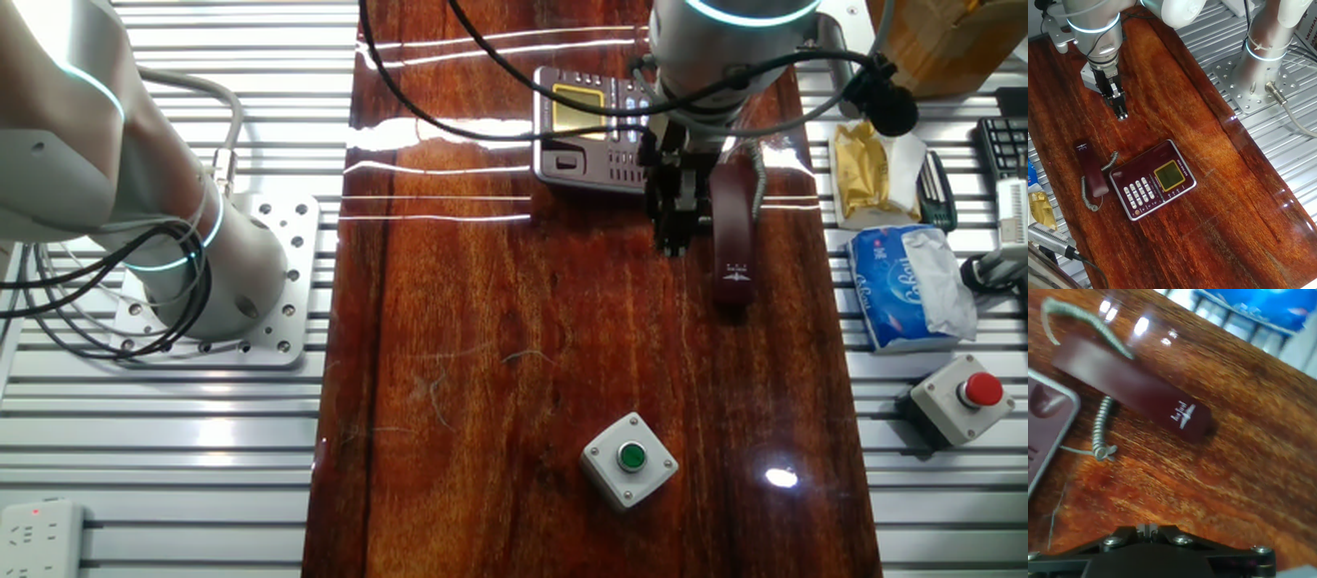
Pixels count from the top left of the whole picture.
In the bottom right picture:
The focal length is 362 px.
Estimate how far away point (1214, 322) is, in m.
0.444
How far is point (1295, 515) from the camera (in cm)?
44.6
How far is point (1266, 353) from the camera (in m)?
0.451
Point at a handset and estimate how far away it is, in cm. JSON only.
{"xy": [1135, 390], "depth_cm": 39.3}
